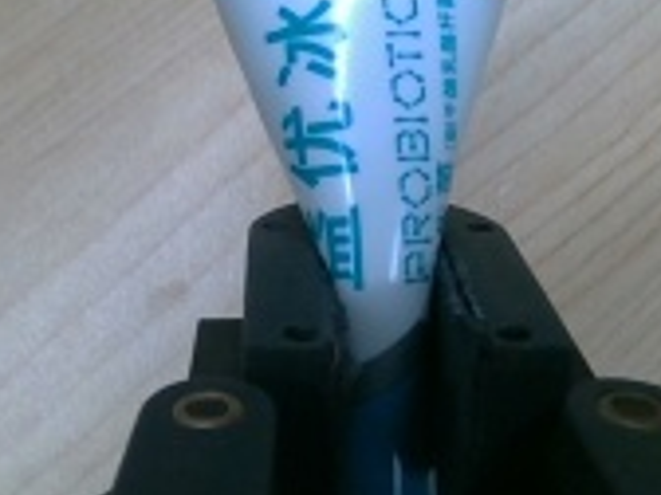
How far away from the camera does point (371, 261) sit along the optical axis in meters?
0.087

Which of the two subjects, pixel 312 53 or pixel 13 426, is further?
pixel 13 426

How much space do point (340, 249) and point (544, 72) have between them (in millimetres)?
111

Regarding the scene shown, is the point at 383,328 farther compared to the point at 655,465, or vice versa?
the point at 383,328

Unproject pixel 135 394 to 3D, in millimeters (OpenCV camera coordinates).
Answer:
(-41, 31, 176)

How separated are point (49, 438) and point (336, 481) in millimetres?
111

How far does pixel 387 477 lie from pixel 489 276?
0.078 feet

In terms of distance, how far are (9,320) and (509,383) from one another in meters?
0.129

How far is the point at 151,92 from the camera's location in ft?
0.591

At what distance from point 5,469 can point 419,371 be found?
117 millimetres

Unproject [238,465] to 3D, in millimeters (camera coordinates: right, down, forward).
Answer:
(-7, 16, 64)

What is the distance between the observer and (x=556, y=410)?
0.257 feet

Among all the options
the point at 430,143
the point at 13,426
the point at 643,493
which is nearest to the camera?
the point at 643,493

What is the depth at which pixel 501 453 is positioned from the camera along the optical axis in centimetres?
8.0

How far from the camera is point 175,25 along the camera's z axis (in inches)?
7.12

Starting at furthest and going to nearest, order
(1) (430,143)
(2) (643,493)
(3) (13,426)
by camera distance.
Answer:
(3) (13,426)
(1) (430,143)
(2) (643,493)

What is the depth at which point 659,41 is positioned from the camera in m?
0.182

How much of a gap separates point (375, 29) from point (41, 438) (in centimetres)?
13.0

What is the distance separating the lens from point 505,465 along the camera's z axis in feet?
0.263

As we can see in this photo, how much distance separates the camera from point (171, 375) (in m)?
0.176

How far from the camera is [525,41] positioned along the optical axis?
18.2 centimetres

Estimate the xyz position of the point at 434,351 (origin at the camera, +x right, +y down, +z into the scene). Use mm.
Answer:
(11, 11, 93)

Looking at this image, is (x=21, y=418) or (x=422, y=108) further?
(x=21, y=418)
